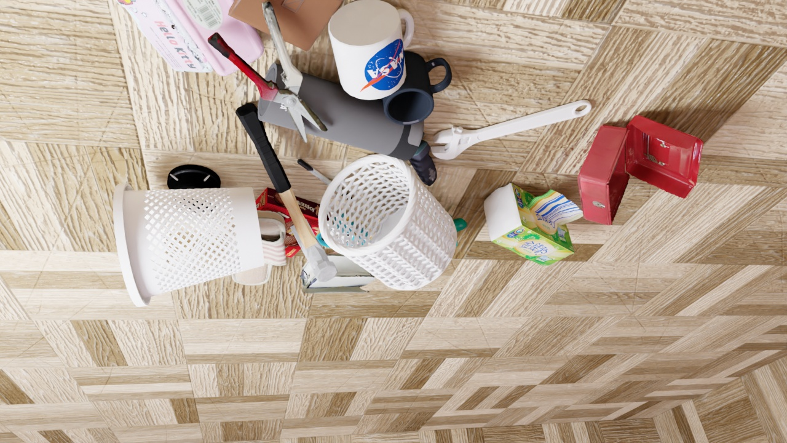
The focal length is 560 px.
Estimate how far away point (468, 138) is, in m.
0.94
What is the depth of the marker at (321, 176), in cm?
102.7
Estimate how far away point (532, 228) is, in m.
1.07
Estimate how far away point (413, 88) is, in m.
0.77
